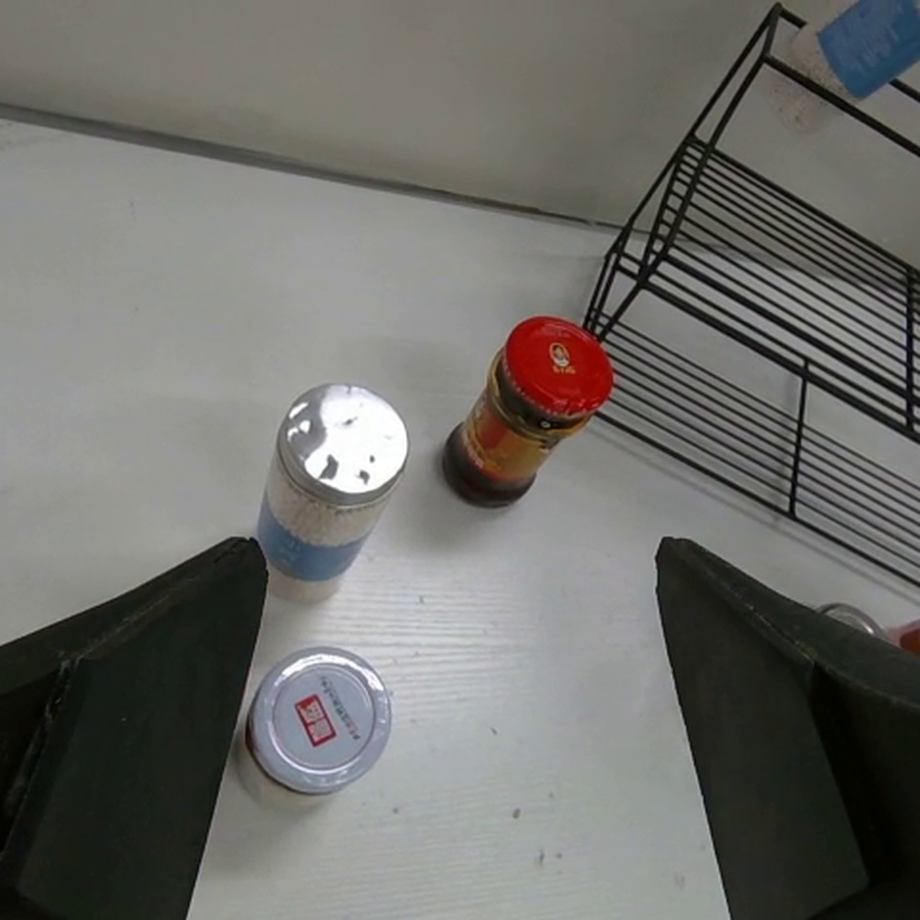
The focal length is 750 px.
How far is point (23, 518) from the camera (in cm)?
40.3
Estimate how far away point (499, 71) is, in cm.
58.6
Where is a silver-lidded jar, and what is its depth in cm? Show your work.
Position in the image: (340, 451)
Edge pixels: (271, 466), (378, 519)
Span in pixels = √((378 − 271)² + (519 − 466)²) = 119 px
Physical span ≈ 5.4 cm
Distance from the camera = focal length × physical span / span in pixels = 750 × 5.4 / 119 = 34.0 cm
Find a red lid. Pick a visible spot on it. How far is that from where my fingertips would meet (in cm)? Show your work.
Where the fingertips would meet: pixel (458, 553), depth ≈ 14.9 cm
Red lid: pixel (556, 363), depth ≈ 41.5 cm
Forward = object depth − fingertip depth = 41.5 − 14.9 = 26.6 cm
Right of the fingertips ≈ 4.4 cm
Down from the fingertips ≈ -7.6 cm
Total distance = √(forward² + right² + down²) = √(26.6² + 4.4² + (-7.6)²) = 28.0 cm
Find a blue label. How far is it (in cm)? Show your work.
Position in the image: (301, 560)
Edge pixels: (257, 529), (349, 563)
Span in pixels = √((349 − 257)² + (563 − 529)²) = 98 px
Physical span ≈ 5.0 cm
Distance from the camera = focal length × physical span / span in pixels = 750 × 5.0 / 98 = 38.3 cm
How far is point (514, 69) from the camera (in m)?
0.59
